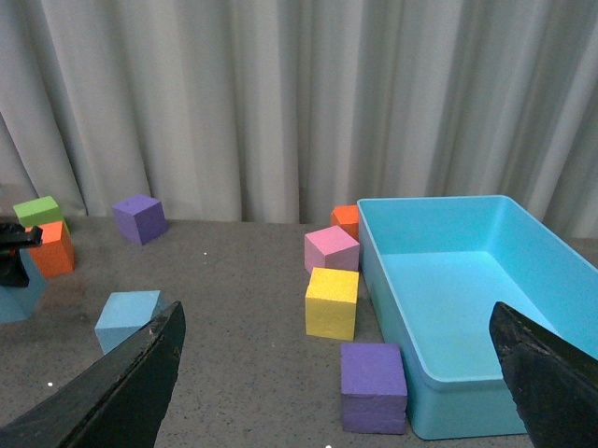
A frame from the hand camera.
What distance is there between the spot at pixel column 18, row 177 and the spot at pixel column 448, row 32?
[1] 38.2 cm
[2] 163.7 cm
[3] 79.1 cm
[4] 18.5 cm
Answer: [3] 79.1 cm
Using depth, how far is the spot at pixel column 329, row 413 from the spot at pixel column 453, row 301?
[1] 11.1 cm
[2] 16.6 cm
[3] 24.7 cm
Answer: [3] 24.7 cm
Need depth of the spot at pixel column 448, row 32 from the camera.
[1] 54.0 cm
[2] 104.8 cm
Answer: [1] 54.0 cm
